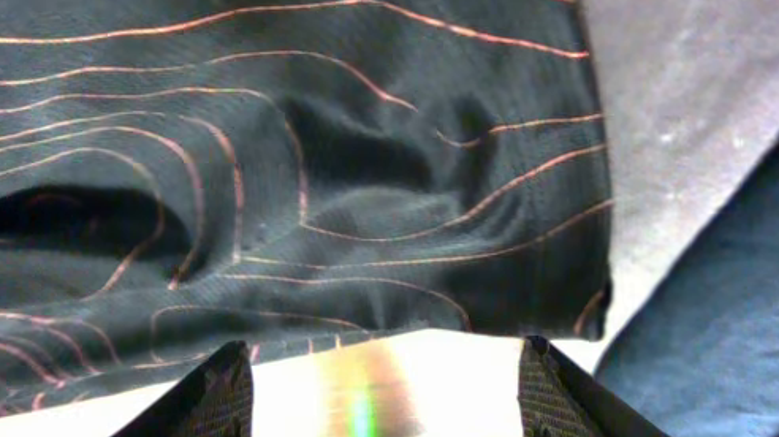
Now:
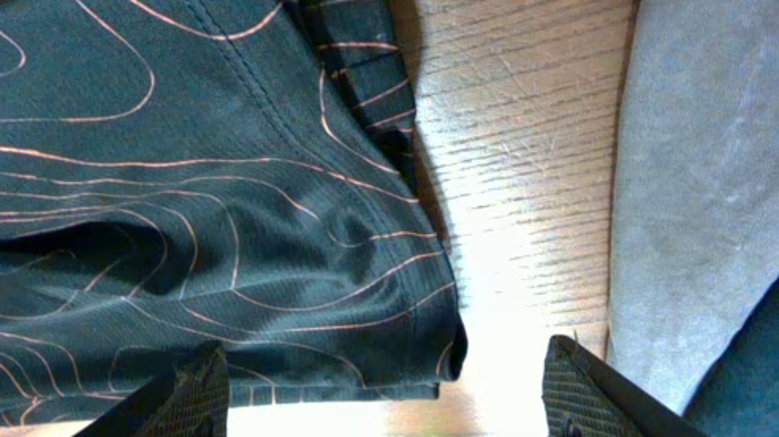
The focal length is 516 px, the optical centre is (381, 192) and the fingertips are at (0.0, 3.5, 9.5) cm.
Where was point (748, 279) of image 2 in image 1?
[679, 227]
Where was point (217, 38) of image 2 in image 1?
out of view
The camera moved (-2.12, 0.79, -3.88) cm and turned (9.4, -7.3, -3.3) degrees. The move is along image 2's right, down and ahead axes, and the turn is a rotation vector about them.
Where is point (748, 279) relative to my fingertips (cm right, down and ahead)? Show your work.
Match in image 1: (679, 227)
Lens distortion: small
With the camera's turn undone = (679, 227) rotated by (-9.4, 7.3, 3.3) degrees = (780, 343)
Disparity in y = 343 - 279 = 64 px
Pixels from centre = 343 - 192 = 151 px
Depth = (focal length * move down - pixels from centre * move ahead) / disparity = (516 * 0.79 - 151 * (-3.88)) / 64 = (407.64 - (-585.88)) / 64 = 993.52 / 64 = 15.5 cm
Right of the camera: about 11.2 cm
Down from the camera: about 2.6 cm
Offset = (right, down, depth) - fingertips = (11.2, 2.6, 15.5) - (0.0, 3.5, 9.5) = (11.2, -0.9, 6.0) cm
Between the fingers? no
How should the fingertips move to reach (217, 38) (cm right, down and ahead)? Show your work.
Match in image 1: out of view, so can't triangulate
Depth: about 11.1 cm
Right of the camera = (x - centre x) * depth / focal length = (217 - 381) * 11.1 / 516 = -3.5 cm
Down from the camera = (y - centre y) * depth / focal length = (38 - 192) * 11.1 / 516 = -3.3 cm
Offset = (right, down, depth) - fingertips = (-3.5, -3.3, 11.1) - (0.0, 3.5, 9.5) = (-3.5, -6.8, 1.6) cm
Between the fingers? no
